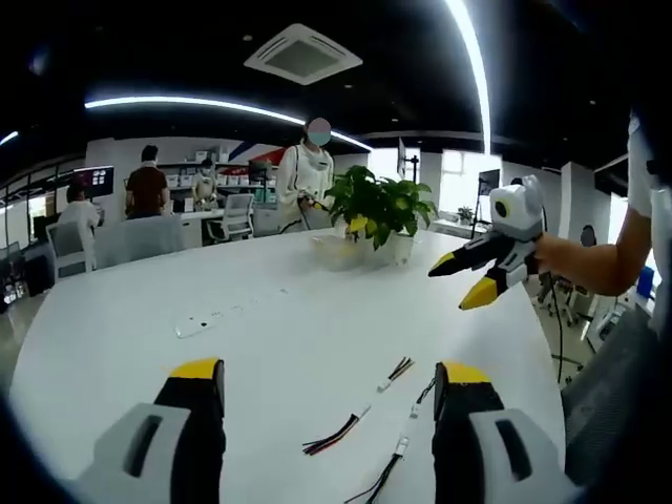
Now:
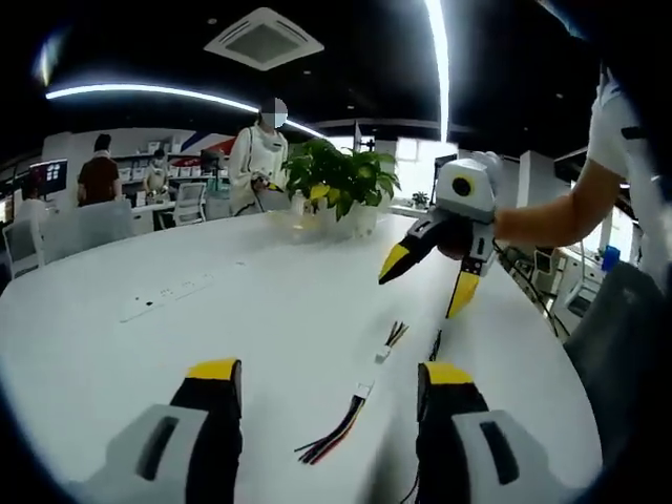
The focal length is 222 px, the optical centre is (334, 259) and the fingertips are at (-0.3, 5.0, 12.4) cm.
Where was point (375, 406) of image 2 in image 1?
[367, 426]
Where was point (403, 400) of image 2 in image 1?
[388, 426]
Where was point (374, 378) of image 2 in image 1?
[371, 404]
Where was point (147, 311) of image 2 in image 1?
[201, 331]
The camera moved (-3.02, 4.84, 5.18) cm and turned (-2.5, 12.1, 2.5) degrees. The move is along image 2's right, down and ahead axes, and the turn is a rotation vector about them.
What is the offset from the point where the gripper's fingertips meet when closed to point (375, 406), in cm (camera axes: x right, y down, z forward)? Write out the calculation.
In image 1: (367, 426)
Lens distortion: too large to triangulate
Estimated depth: about 14.4 cm
Right of the camera: about 3.2 cm
Down from the camera: about 11.5 cm
Offset = (right, down, depth) - fingertips = (3.2, 11.5, 14.4) - (-0.3, 5.0, 12.4) = (3.5, 6.5, 2.0) cm
Would the fingertips close on that exact spot? no
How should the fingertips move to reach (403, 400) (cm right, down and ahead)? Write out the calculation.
In image 1: (388, 426)
Lens distortion: too large to triangulate
Estimated depth: about 15.0 cm
Right of the camera: about 5.7 cm
Down from the camera: about 11.6 cm
Offset = (right, down, depth) - fingertips = (5.7, 11.6, 15.0) - (-0.3, 5.0, 12.4) = (6.0, 6.6, 2.6) cm
Would the fingertips close on that exact spot? no
